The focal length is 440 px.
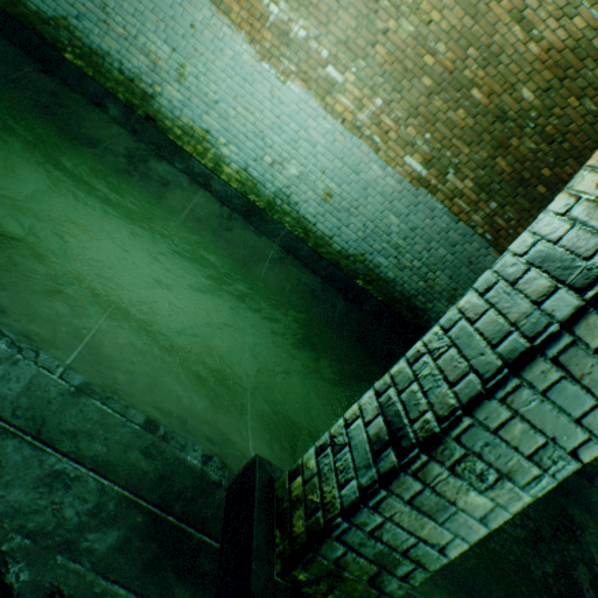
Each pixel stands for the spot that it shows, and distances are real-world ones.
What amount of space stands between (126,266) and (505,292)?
3297mm

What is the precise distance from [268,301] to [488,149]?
11.6ft

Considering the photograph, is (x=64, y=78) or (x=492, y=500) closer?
(x=492, y=500)

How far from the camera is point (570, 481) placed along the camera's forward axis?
8001 millimetres

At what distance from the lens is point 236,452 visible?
2687mm

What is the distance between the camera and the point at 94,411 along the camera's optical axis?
191cm

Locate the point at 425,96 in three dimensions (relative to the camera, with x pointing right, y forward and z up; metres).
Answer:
(1.61, 5.47, 2.61)

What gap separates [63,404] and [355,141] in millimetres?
5015

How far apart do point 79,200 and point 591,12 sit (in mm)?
5464

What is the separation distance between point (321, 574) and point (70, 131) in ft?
16.7

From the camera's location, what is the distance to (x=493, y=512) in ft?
5.17

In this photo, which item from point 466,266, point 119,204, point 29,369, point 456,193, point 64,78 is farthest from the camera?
point 466,266

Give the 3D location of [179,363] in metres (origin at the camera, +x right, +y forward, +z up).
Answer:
(-0.87, 3.17, -0.46)

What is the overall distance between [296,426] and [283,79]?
4.21m

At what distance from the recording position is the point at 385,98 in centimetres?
551

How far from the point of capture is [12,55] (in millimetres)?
4776

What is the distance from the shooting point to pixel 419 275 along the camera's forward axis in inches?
263

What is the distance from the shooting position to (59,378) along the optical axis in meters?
1.90

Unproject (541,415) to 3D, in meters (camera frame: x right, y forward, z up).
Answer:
(0.72, 1.41, -0.34)

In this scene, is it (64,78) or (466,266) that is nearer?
(64,78)

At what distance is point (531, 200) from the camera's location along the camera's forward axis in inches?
242

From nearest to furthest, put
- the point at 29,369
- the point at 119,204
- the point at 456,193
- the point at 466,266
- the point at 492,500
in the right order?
the point at 492,500 < the point at 29,369 < the point at 119,204 < the point at 456,193 < the point at 466,266

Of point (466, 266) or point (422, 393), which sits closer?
point (422, 393)
